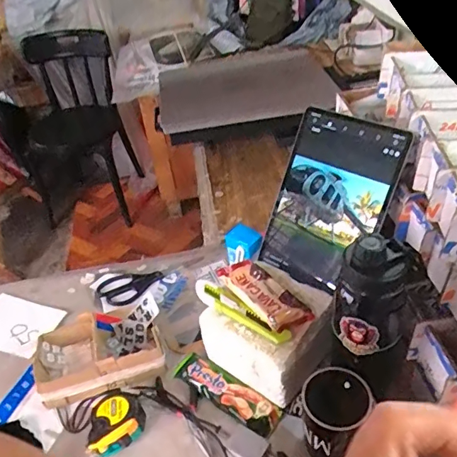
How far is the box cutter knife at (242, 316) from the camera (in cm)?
64.0
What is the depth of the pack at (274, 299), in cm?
65.5
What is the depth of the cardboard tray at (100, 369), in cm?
72.6
